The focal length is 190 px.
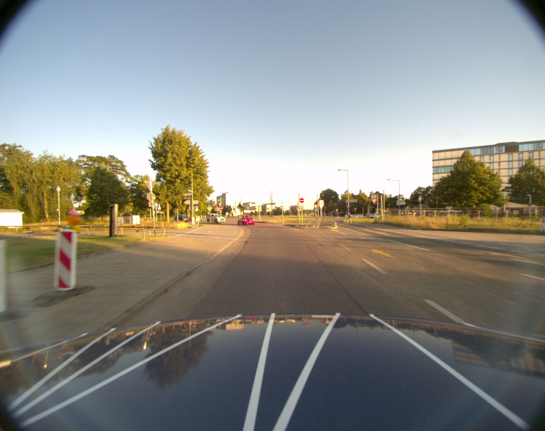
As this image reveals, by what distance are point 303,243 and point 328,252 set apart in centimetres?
244

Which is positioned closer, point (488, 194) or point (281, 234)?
point (281, 234)

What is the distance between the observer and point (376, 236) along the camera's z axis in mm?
13016

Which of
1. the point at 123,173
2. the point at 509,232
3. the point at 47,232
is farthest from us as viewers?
the point at 123,173

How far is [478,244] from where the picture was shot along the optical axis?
9889mm

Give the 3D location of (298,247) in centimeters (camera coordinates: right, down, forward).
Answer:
(117, 143, 911)

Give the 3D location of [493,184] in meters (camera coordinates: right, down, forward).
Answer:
(44.14, -6.55, 38.38)

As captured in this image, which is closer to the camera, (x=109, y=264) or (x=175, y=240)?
(x=109, y=264)

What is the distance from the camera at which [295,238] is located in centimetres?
1240

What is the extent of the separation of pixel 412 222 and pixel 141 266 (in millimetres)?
25274

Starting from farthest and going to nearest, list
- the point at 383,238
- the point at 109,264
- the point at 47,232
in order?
the point at 47,232 → the point at 383,238 → the point at 109,264

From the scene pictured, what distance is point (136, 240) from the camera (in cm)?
1116

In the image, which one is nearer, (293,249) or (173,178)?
(293,249)

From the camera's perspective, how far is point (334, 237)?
496 inches

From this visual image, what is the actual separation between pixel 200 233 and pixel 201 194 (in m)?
23.3

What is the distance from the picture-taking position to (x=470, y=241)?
11.2 metres

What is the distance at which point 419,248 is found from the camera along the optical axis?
8.64m

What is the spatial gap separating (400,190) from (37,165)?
223 ft

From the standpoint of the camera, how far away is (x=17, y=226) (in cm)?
2404

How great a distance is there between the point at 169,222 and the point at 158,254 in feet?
60.5

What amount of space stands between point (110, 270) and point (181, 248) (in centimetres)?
342

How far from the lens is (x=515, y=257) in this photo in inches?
265

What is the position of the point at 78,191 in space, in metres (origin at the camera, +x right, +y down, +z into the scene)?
(-32.48, -4.37, 31.90)
